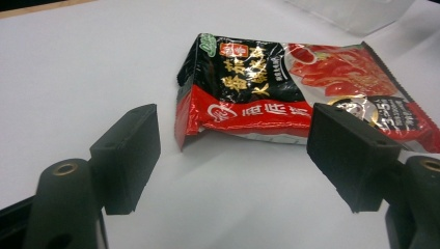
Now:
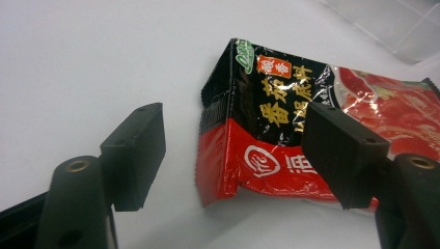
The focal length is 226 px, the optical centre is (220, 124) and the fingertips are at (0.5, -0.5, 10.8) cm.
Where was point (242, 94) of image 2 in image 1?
[206, 71]
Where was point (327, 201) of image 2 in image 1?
[272, 132]
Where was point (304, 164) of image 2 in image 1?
[255, 111]
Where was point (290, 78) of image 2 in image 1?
[247, 56]
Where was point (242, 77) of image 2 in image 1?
[206, 59]
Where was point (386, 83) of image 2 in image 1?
[327, 49]
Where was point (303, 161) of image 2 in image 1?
[254, 109]
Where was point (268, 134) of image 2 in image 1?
[228, 97]
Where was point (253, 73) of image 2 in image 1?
[216, 56]
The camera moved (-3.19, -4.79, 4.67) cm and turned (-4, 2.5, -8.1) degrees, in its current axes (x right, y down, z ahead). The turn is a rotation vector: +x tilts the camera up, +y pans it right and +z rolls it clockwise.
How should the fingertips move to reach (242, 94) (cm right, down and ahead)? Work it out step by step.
In image 1: (206, 71)
Lens distortion: small
With the camera's turn undone = (206, 71) rotated by (4, -2.5, 8.1) degrees = (205, 52)
Parallax in y = 52 - 94 = -42 px
Pixels from centre = 52 - 124 = -72 px
Depth = (focal length * move down - pixels from centre * move ahead) / parallax = (226 * (-4.79) - (-72) * 4.67) / (-42) = (-1082.54 - (-336.24)) / (-42) = -746.3 / (-42) = 17.8 cm
Right of the camera = (x - centre x) * depth / focal length = (242 - 220) * 17.8 / 226 = 1.7 cm
Down from the camera = (y - centre y) * depth / focal length = (94 - 124) * 17.8 / 226 = -2.4 cm
Offset = (right, down, depth) - fingertips = (1.7, -2.4, 17.8) - (0.5, -0.5, 10.8) = (1.2, -1.9, 7.0) cm
Is that point where the fingertips would close? no
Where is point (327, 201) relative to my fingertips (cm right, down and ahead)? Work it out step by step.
In image 1: (272, 132)
Lens distortion: small
With the camera's turn undone = (272, 132) rotated by (4, -2.5, 8.1) degrees = (261, 123)
Parallax in y = 123 - 201 = -78 px
Pixels from centre = 123 - 124 = -1 px
Depth = (focal length * move down - pixels from centre * move ahead) / parallax = (226 * (-4.79) - (-1) * 4.67) / (-78) = (-1082.54 - (-4.67)) / (-78) = -1077.87 / (-78) = 13.8 cm
Right of the camera = (x - centre x) * depth / focal length = (327 - 220) * 13.8 / 226 = 6.5 cm
Down from the camera = (y - centre y) * depth / focal length = (201 - 124) * 13.8 / 226 = 4.7 cm
Offset = (right, down, depth) - fingertips = (6.5, 4.7, 13.8) - (0.5, -0.5, 10.8) = (6.0, 5.2, 3.0) cm
Is that point where the fingertips would close? no
